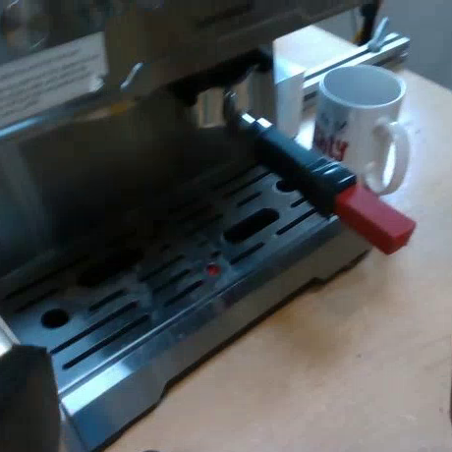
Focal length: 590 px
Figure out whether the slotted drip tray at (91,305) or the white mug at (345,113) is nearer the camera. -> slotted drip tray
